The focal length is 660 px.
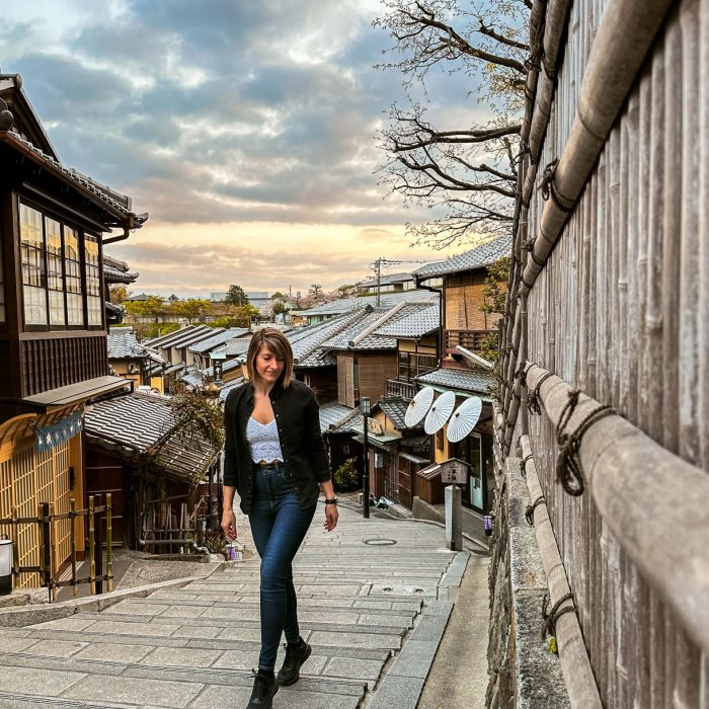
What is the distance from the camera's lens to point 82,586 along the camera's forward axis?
9.62 meters

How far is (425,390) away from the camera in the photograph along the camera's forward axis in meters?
19.9

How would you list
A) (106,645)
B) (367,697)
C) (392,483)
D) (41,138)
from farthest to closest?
(392,483) → (41,138) → (106,645) → (367,697)

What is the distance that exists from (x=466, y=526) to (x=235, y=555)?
713 cm

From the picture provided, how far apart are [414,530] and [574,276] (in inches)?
666

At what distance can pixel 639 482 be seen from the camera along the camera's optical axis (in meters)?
1.06

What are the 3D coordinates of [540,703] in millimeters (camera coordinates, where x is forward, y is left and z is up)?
(2076, -587, -1102)

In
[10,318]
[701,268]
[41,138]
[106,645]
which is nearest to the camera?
[701,268]

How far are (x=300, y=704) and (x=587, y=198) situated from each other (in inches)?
124

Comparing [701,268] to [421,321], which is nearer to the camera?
[701,268]

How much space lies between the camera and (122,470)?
12648 millimetres

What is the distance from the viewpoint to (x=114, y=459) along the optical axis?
41.3 feet

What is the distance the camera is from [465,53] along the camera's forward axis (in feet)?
43.5

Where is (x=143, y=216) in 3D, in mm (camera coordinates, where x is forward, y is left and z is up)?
(12359, 3971, 2600)

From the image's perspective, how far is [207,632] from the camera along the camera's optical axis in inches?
209

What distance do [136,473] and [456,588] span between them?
7.19 meters

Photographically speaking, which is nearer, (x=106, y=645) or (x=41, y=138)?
(x=106, y=645)

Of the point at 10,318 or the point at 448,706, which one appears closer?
the point at 448,706

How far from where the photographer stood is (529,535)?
4.00 metres

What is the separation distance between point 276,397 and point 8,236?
19.0 ft

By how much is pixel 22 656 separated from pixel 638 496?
5.04 meters

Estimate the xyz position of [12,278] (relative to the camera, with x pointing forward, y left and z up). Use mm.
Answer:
(8102, 4214, 943)

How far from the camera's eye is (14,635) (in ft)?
17.4
